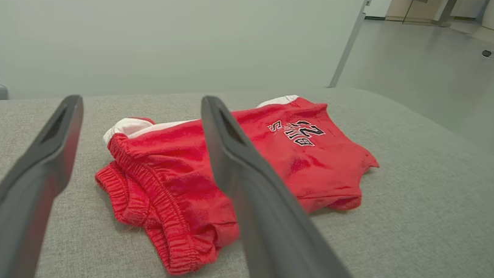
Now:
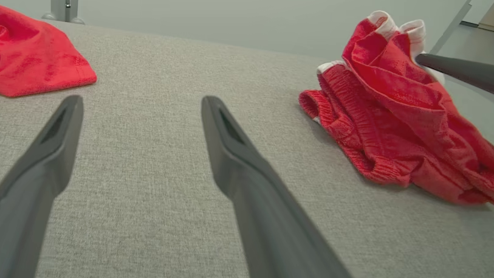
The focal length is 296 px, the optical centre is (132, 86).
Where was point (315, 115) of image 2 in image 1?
hidden
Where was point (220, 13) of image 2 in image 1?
[141, 57]
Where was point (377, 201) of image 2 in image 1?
hidden
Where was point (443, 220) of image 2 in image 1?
[355, 268]
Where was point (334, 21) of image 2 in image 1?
[248, 48]
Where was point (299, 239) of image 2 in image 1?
on the gripper
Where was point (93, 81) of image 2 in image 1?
out of view
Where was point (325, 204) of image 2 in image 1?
out of view
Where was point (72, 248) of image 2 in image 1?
out of view
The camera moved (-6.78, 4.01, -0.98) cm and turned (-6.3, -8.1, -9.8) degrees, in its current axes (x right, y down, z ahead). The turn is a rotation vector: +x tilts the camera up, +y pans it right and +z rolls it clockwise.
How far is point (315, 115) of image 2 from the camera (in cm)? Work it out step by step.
In image 1: hidden, so can't triangulate
Depth by eye ≈ 28.9 cm
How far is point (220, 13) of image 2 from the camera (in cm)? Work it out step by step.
In image 1: (141, 57)
Lens distortion: small
Without the rotation = (141, 57) rotated by (6.3, 8.1, 9.8) degrees = (192, 29)
Disparity in x = 192 - 220 = -28 px
Pixels from centre = 192 - 132 = 60 px
Depth = (focal length × move right - pixels from centre × move ahead) / disparity = (296 × (-6.78) - 60 × (-0.98)) / (-28) = (-2006.88 - (-58.8)) / (-28) = -1948.08 / (-28) = 69.6 cm
